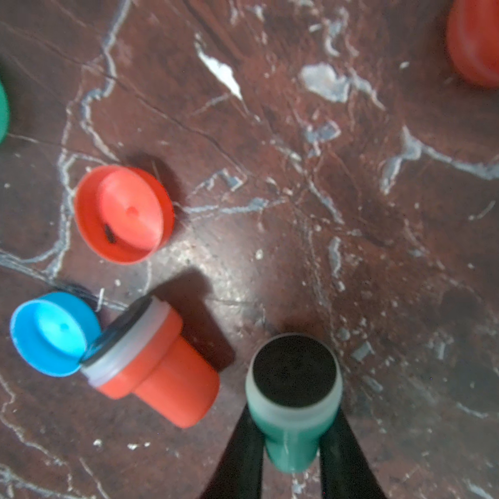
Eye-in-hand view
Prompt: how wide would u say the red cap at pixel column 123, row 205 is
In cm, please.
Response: 2.8

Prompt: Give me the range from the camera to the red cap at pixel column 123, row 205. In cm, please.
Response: 8.4

